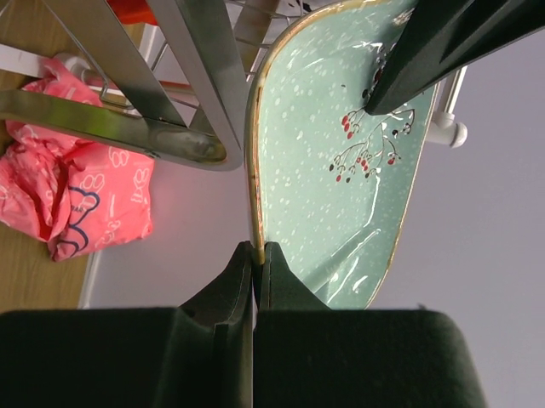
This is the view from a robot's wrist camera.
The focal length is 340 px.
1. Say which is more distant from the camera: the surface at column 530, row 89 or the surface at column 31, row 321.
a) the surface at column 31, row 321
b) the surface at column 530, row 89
b
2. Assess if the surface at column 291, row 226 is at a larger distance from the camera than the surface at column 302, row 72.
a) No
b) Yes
b
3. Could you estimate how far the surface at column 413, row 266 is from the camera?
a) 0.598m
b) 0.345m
a
